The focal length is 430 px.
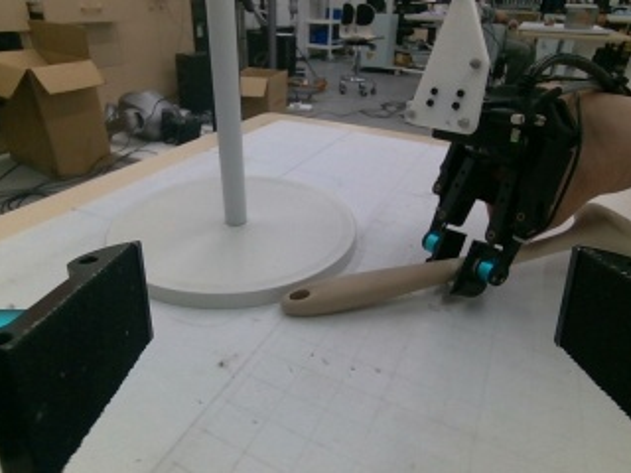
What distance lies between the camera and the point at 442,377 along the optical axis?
0.797 feet

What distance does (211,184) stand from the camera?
439mm

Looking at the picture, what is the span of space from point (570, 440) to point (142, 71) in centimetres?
327.6

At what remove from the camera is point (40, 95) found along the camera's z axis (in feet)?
5.964

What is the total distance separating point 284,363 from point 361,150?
39.6 cm

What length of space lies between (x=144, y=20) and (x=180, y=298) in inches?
123.79

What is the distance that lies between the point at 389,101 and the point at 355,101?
0.320 metres

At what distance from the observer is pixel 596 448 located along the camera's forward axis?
0.208 m

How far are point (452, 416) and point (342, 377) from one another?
6.1 cm

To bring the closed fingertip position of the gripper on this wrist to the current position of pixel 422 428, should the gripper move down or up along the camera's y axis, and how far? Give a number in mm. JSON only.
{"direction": "down", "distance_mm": 89}

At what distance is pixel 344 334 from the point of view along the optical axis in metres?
0.271

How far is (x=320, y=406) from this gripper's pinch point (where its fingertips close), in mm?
136

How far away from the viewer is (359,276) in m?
0.292

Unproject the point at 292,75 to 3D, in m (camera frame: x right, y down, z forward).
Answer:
(-0.223, -1.572, 4.175)

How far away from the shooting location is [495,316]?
292 millimetres

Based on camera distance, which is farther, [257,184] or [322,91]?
[322,91]

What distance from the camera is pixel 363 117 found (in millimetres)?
3232

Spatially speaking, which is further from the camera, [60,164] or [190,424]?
[60,164]

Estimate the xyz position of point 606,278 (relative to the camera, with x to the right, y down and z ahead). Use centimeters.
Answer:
(5.4, 0.8, 8.0)

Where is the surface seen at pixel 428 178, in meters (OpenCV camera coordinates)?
(0.134, -0.069, 0.510)

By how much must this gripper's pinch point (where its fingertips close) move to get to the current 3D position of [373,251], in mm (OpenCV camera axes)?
(41, 5, 248)

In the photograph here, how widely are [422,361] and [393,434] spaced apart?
5.5cm

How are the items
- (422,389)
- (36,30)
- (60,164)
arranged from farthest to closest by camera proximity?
(36,30), (60,164), (422,389)

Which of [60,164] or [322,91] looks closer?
[60,164]

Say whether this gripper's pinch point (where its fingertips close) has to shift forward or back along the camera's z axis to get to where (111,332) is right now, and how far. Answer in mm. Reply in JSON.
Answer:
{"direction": "back", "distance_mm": 33}

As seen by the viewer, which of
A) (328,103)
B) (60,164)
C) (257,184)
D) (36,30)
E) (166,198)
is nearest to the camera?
(166,198)

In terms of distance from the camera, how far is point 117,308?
0.083 metres
